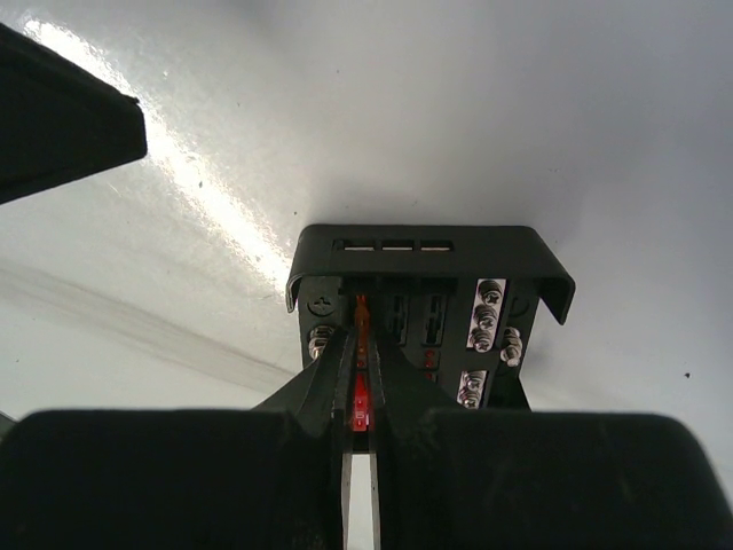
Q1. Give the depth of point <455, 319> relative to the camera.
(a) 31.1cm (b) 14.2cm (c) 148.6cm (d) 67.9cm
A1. (b)

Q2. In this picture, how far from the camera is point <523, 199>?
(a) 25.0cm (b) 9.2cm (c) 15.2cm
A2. (c)

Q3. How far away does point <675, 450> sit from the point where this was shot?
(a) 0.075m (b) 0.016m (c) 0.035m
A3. (c)

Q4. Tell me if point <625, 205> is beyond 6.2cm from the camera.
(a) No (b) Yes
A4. (b)

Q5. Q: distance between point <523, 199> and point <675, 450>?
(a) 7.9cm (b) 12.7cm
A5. (b)

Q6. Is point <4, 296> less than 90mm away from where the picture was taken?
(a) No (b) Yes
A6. (a)

